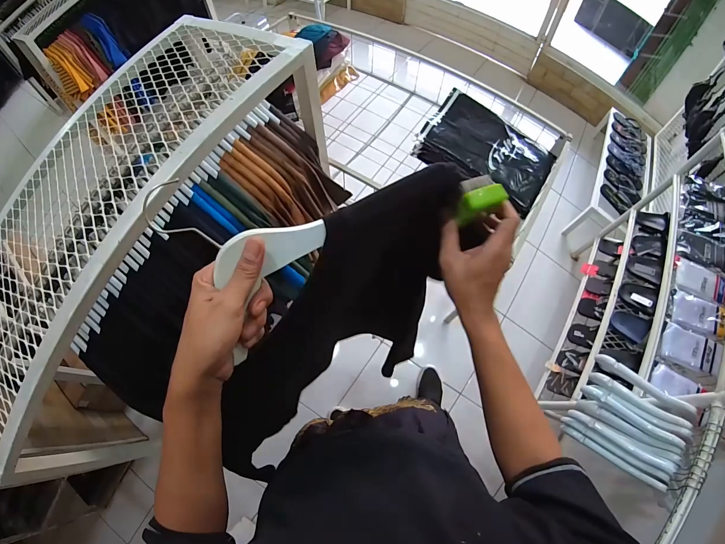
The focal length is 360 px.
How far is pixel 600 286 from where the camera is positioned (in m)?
1.199

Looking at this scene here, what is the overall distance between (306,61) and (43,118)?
10.184 feet

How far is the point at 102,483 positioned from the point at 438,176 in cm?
162.5

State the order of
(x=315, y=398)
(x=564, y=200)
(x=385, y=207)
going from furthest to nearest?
(x=564, y=200)
(x=315, y=398)
(x=385, y=207)

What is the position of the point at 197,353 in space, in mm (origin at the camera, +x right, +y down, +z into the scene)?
(-136, 66, 271)

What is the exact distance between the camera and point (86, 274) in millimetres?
411

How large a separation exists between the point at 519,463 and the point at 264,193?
2.216ft

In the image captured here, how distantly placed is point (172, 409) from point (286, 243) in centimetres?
18.4

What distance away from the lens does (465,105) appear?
112.1 cm

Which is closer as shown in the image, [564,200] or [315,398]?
[315,398]

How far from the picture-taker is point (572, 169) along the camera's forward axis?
180.1 cm

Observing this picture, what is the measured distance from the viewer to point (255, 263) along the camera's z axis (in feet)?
0.960

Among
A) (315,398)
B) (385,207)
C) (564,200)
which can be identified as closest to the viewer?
(385,207)

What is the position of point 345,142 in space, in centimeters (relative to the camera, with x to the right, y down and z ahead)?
(-5.6, -45.5, 121.3)

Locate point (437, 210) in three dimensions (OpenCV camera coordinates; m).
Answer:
(0.089, -0.074, 0.424)

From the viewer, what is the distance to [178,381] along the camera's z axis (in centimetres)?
27.5

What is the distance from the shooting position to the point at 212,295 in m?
0.280

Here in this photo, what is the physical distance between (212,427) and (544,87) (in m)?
2.519

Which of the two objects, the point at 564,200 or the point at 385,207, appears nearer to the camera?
the point at 385,207

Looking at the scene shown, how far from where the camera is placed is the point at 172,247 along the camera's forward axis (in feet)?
2.088

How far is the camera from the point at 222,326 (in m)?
0.274

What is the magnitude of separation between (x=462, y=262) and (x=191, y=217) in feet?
1.754
